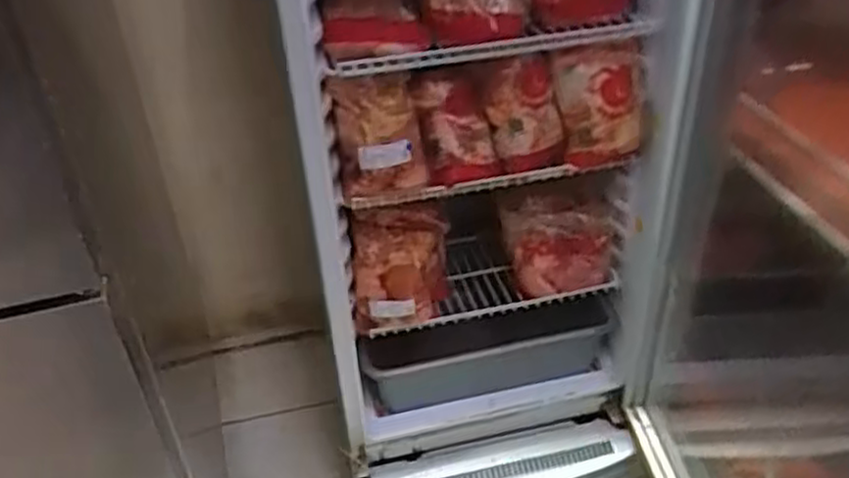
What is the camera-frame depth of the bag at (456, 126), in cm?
108.9
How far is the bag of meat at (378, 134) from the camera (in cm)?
104.7
